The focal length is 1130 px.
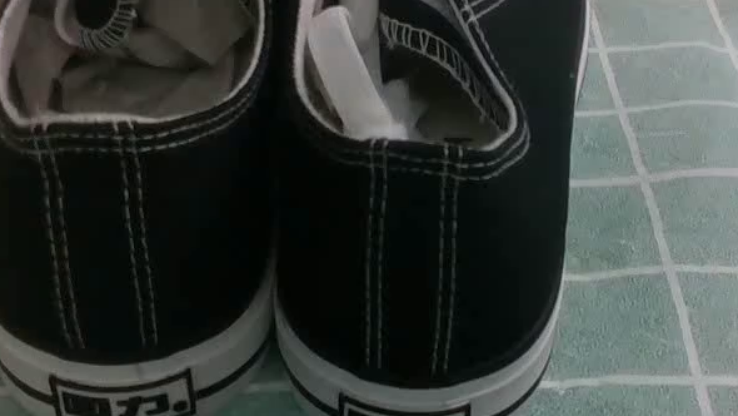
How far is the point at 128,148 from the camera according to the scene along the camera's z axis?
8.54 inches

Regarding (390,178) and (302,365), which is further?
(302,365)

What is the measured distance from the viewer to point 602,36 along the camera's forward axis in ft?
1.333

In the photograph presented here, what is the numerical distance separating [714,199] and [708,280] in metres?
0.036

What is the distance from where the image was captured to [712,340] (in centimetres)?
29.3

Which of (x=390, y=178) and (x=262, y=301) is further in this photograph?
(x=262, y=301)

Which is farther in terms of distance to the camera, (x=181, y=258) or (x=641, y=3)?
(x=641, y=3)

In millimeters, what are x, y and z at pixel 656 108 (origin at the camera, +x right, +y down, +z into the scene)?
(95, -33, 373)

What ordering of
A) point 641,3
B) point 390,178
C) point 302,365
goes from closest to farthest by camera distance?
point 390,178 → point 302,365 → point 641,3

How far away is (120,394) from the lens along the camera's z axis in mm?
249

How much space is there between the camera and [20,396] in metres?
0.262

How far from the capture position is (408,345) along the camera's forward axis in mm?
233

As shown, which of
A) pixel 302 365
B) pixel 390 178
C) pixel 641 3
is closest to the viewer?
pixel 390 178

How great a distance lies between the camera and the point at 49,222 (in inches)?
8.80

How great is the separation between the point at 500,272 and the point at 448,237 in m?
0.016

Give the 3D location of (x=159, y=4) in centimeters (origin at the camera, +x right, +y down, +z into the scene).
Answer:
(-5.0, -4.8, 28.4)

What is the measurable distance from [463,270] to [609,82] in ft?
0.593

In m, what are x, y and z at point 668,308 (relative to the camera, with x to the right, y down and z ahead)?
(0.081, 0.027, 0.302)

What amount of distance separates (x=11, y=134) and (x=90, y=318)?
0.040 metres

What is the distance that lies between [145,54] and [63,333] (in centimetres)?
7.8

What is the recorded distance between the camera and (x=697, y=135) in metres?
0.362

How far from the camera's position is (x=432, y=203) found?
8.56 inches

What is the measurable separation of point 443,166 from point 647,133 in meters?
0.168
